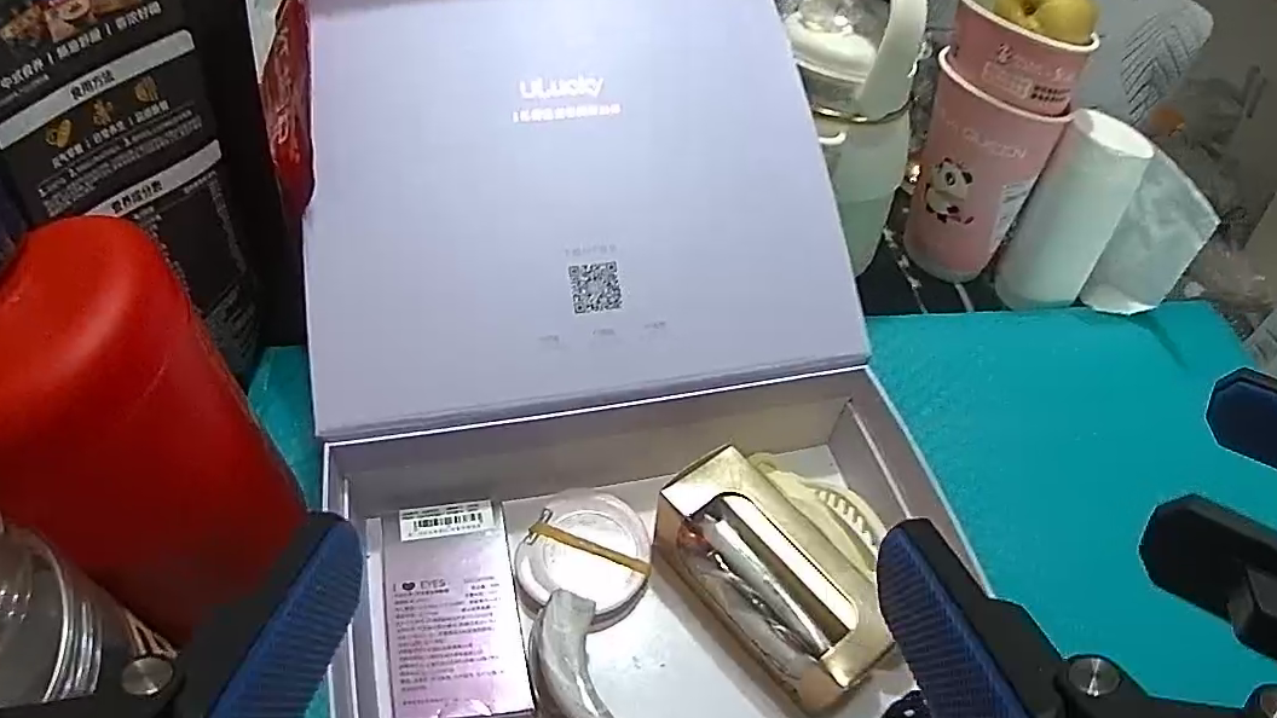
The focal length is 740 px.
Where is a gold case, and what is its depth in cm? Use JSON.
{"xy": [774, 590], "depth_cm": 24.4}
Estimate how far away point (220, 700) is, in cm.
6.7
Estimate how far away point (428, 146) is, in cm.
28.9
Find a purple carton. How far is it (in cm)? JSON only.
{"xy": [454, 614], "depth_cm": 25.4}
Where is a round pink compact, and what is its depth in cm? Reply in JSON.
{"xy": [587, 560], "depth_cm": 27.7}
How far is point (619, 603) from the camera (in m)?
0.268
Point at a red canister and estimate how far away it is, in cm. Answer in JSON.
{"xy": [97, 395], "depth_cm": 16.8}
